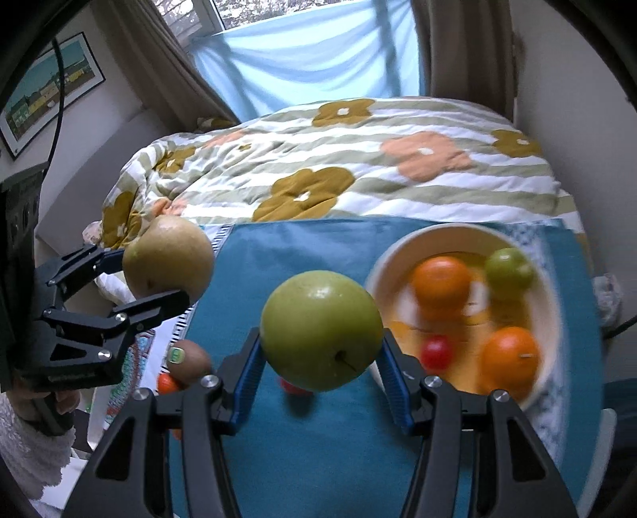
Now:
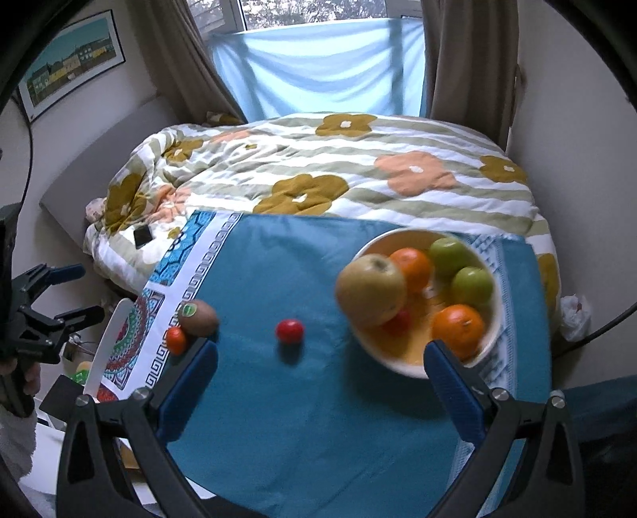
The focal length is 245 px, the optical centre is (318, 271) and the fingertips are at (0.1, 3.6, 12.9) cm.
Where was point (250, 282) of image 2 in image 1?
[246, 312]
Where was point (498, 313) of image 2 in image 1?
[553, 326]
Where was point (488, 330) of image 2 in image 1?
[545, 352]
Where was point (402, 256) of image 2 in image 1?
[436, 269]
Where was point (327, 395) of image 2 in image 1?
[352, 453]
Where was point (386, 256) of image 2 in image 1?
[411, 269]
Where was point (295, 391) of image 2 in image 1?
[312, 449]
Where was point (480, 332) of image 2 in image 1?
[540, 359]
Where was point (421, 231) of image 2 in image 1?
[455, 226]
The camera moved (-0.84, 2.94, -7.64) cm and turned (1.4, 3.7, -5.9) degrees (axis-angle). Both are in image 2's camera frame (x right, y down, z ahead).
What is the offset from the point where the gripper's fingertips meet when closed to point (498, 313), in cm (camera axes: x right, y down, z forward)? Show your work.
Match in image 1: (553, 326)
Lens distortion: too large to triangulate
Depth ≈ 23.0 cm
Right of the camera ≈ 21.3 cm
Down from the camera ≈ 5.0 cm
Offset = (right, down, depth) - fingertips = (21.3, 5.0, 23.0) - (0.1, 3.6, 12.9) = (21.2, 1.4, 10.1) cm
Between the fingers? no
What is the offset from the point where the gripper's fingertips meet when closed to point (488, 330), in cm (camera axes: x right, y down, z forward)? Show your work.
Match in image 1: (545, 352)
Lens distortion: too large to triangulate
Depth ≈ 23.1 cm
Right of the camera ≈ 19.9 cm
Down from the camera ≈ 6.9 cm
Offset = (right, down, depth) - fingertips = (19.9, 6.9, 23.1) - (0.1, 3.6, 12.9) = (19.8, 3.3, 10.2) cm
Between the fingers? no
